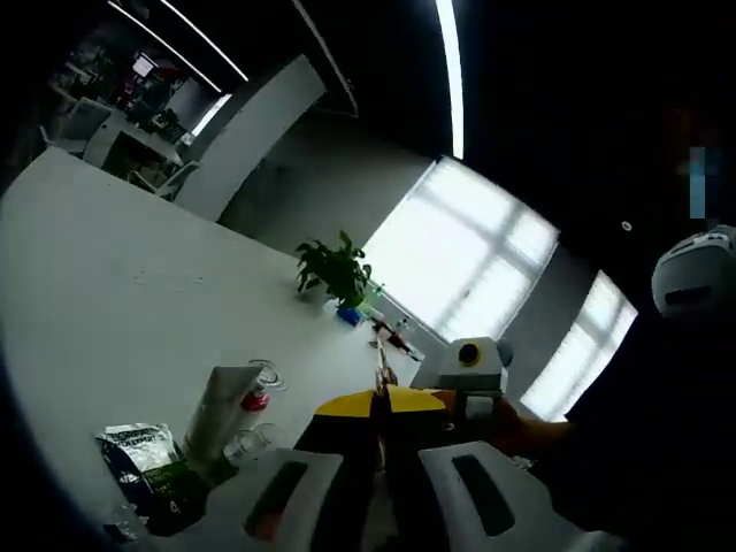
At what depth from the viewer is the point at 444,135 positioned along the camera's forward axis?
2544 mm

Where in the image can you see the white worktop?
(104,288)

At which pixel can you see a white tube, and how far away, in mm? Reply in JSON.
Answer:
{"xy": [215, 405], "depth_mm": 167}

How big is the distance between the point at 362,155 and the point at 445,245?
5.375 ft

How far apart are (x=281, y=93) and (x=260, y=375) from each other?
317.7 centimetres

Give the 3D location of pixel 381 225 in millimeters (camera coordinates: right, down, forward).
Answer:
(97, -563, 2734)

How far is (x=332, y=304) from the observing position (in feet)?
4.562

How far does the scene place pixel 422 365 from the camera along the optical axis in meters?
2.318

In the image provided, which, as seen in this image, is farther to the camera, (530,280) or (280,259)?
(530,280)

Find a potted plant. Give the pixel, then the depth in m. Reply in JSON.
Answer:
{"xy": [335, 270], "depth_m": 1.057}

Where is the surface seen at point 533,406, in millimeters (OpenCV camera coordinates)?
(1726, 1410, 1912)

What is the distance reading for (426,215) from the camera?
8.731 ft

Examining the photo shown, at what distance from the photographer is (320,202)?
9.762 ft

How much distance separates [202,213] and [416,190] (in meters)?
2.677

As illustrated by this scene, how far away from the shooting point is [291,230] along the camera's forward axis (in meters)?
2.999

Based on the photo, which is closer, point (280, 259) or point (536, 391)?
point (280, 259)

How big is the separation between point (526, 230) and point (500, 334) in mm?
1186

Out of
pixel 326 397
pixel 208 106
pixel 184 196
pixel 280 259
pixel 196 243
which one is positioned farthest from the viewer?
pixel 208 106

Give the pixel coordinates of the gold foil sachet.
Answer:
(381, 374)

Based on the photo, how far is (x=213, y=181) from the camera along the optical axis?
7.518ft

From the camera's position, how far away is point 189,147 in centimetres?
214.4
